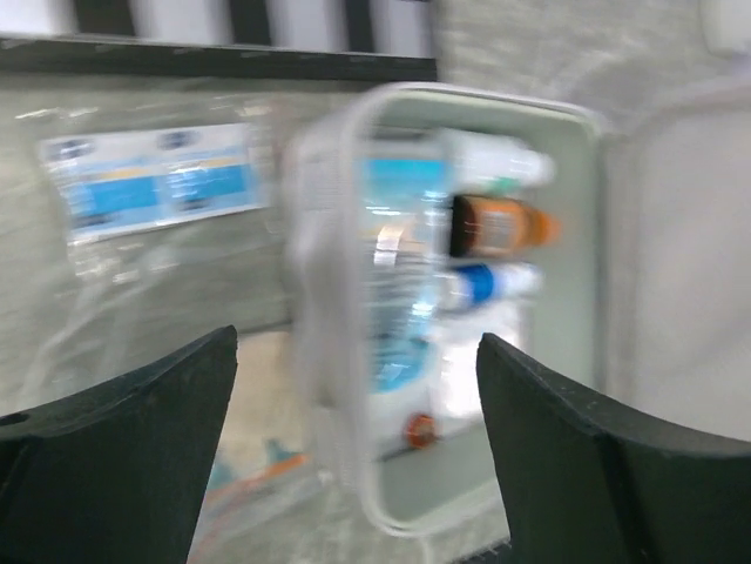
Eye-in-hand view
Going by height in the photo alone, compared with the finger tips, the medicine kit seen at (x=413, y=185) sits higher.
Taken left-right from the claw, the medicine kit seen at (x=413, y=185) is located 30 millimetres right.
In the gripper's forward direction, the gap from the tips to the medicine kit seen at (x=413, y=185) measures 164 millimetres.
